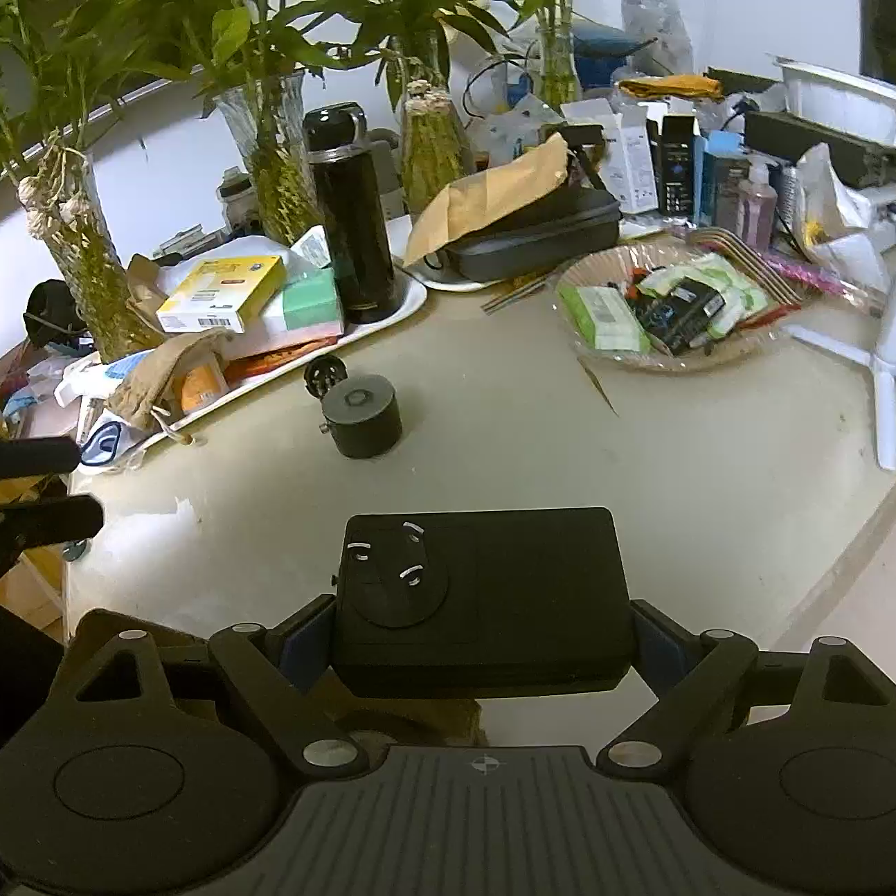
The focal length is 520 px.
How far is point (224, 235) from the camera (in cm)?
82.3
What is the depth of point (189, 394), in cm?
42.7
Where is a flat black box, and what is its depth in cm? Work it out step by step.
Pixel: (485, 599)
Endpoints: (318, 610), (630, 600)
Size in pixels = √((630 - 318)² + (610 - 600)²) = 312 px
Real size ≈ 7.5 cm
Depth = focal length · real size / size in pixels = 520 · 7.5 / 312 = 12.5 cm
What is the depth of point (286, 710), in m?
0.063
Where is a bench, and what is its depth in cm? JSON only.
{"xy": [630, 485], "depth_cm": 35.3}
